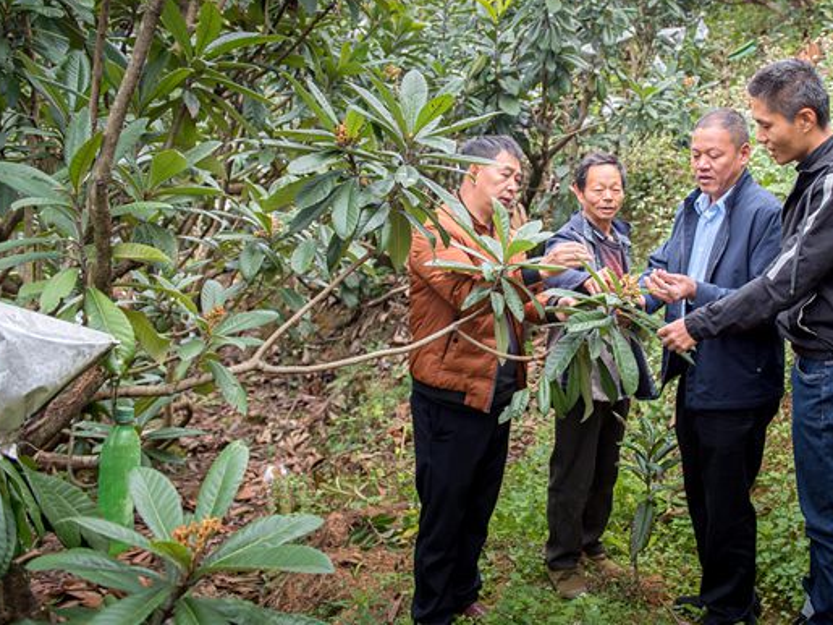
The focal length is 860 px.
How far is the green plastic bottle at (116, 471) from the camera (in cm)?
192.7
